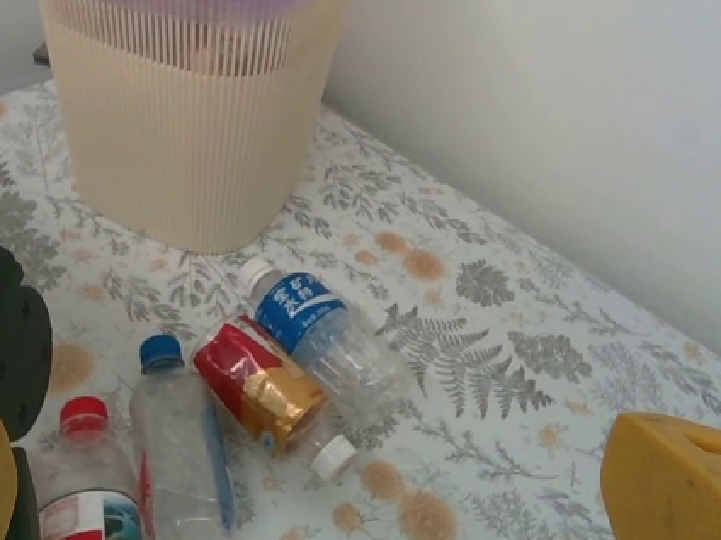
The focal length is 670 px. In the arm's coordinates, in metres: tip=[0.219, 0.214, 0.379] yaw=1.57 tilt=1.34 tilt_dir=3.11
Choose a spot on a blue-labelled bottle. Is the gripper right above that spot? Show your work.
Blue-labelled bottle: pixel (312, 316)
Spot straight below the gripper: below the picture
Gap right in the picture ≈ 0.048 m
Gap up in the picture ≈ 0.287 m
Picture right, in the arm's axes = (cos(yaw), sin(yaw)) = (cos(1.57), sin(1.57)) = (0.001, 1.000)
Picture up, in the arm's axes = (-sin(yaw), cos(yaw)) = (-1.000, 0.001)
Move = gap right × picture right + gap up × picture up = 0.048 × (0.001, 1.000) + 0.287 × (-1.000, 0.001) = (-0.287, 0.048) m
Goal = tip + move = (0.219, 0.214) + (-0.287, 0.048) = (-0.068, 0.262) m
Length of the move = √((-0.287)² + 0.048²) = 0.291 m
Lined up (within 0.02 m)? 0.291 ≥ 0.02, so no
